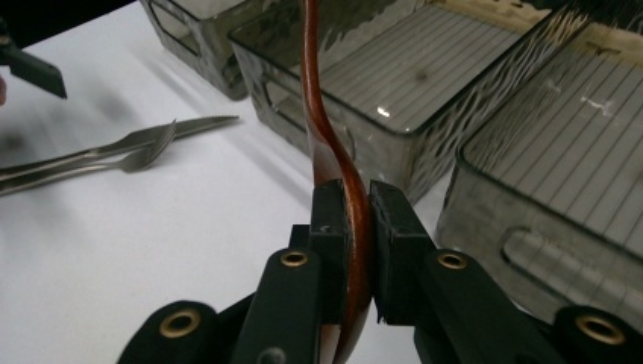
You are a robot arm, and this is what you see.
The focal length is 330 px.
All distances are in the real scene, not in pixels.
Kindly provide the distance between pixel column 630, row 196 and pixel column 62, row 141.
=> The distance is about 433 millimeters.
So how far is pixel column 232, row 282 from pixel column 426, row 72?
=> approx 235 millimeters
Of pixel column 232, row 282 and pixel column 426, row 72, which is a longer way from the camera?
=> The more distant is pixel column 426, row 72.
